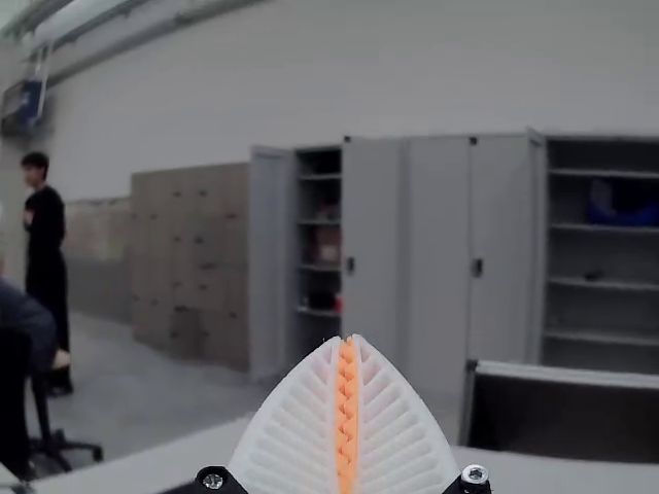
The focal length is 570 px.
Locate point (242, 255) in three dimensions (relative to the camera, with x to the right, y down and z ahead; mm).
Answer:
(-771, -15, 4625)

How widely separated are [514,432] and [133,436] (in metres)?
2.30

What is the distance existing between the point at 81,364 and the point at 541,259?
12.401 ft

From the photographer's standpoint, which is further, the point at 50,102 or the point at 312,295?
the point at 50,102

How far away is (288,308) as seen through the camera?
4502 millimetres

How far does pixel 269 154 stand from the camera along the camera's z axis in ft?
13.93

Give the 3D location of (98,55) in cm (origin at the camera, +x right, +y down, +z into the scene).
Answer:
(-272.5, -231.5, 557.5)

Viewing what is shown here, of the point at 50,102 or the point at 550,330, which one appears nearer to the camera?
the point at 550,330

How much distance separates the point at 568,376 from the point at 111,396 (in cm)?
324.1

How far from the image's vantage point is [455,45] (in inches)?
148.73

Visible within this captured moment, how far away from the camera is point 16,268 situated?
5.04 m

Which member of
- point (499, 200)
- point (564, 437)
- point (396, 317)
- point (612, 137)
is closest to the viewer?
point (564, 437)

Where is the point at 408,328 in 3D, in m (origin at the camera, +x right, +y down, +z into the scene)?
(0.503, 0.503, 3.989)

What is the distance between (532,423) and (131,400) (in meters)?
2.97

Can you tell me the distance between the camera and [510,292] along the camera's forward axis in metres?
3.54

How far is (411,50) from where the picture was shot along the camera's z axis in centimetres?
394.4

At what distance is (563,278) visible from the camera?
355.6cm

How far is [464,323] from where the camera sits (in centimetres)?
374.0

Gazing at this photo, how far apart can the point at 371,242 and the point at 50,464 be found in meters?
2.53

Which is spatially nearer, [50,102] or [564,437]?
[564,437]

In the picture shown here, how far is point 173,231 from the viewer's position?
5130 millimetres

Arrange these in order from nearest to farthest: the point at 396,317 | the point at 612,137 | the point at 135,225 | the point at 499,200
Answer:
the point at 612,137, the point at 499,200, the point at 396,317, the point at 135,225

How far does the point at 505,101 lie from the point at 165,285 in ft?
11.43
